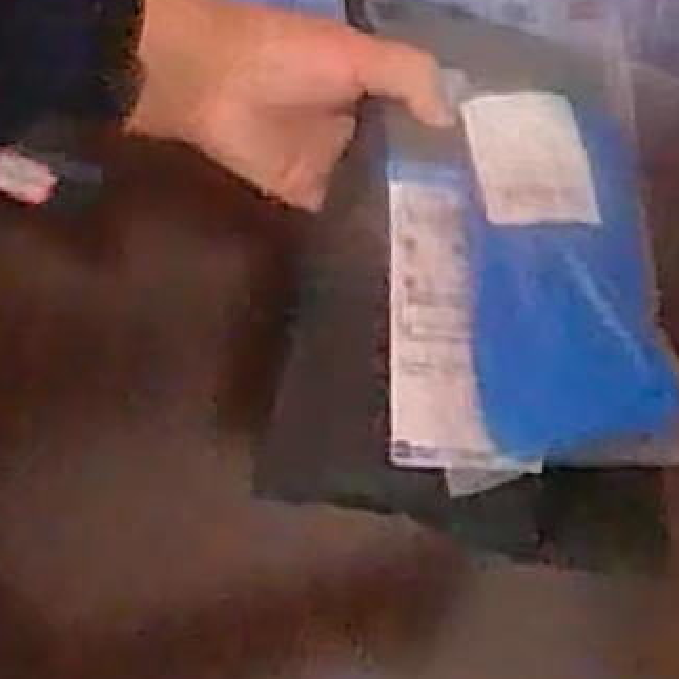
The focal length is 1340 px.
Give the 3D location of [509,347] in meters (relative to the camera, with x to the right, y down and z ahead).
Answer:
(0.071, 0.003, 0.572)

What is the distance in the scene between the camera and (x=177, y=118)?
1.823ft

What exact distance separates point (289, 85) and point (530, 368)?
0.157 metres

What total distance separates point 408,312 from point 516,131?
10.4 cm

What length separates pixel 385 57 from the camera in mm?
576

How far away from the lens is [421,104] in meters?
0.591

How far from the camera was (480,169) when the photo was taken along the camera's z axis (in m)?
0.595

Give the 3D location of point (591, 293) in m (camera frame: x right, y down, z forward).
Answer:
(0.108, -0.020, 0.585)

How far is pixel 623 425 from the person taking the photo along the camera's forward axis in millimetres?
579

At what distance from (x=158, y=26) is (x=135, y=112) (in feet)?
0.126

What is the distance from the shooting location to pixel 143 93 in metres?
0.543

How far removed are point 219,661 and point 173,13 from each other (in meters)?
0.450

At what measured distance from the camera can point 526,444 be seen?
565 mm

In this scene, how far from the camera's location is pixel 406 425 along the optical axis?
556 millimetres

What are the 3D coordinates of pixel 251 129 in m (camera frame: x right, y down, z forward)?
(-0.038, -0.091, 0.572)

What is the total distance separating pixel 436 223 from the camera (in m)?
0.577
